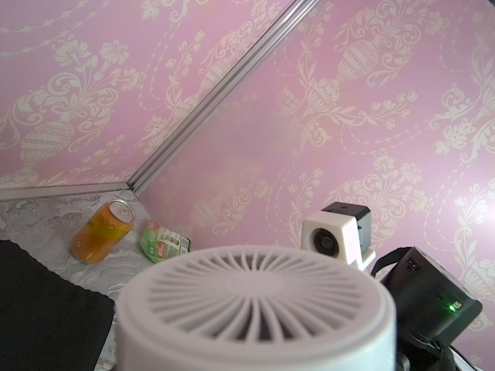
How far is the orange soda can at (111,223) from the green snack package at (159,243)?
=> 8.7 inches
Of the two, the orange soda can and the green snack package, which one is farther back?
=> the green snack package
